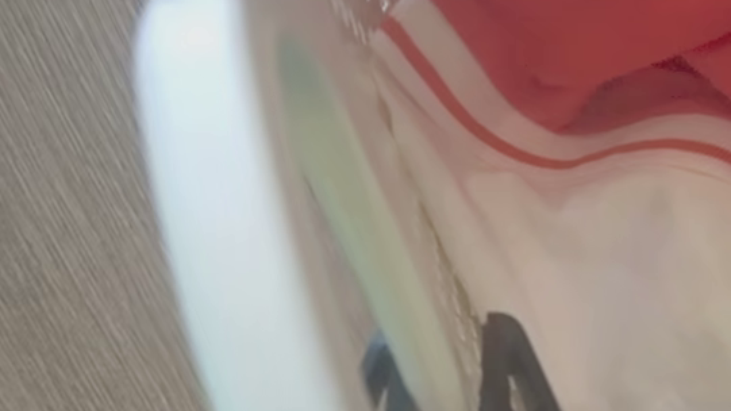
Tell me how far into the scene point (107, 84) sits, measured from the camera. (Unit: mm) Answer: 248 mm.
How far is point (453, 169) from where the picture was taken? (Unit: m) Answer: 0.151 m.
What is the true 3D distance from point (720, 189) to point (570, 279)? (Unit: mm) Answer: 38 mm.
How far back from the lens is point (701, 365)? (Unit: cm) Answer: 13.2 cm.
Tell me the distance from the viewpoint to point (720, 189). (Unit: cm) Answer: 12.9 cm.
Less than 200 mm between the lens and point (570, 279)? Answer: Yes.
